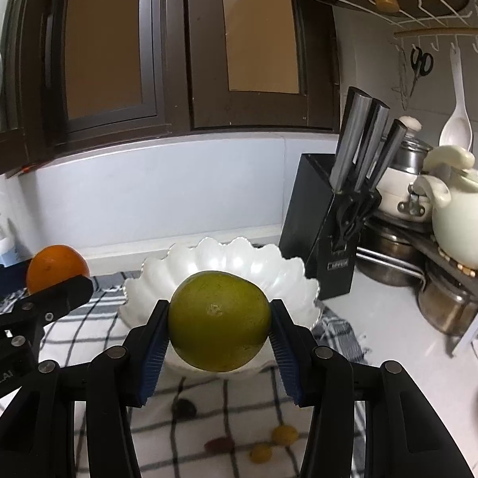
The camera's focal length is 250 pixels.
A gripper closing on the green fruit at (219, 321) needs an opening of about 4.5cm.
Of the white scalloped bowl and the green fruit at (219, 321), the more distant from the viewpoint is the white scalloped bowl.
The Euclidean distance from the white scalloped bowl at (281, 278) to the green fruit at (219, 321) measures 31.7cm.
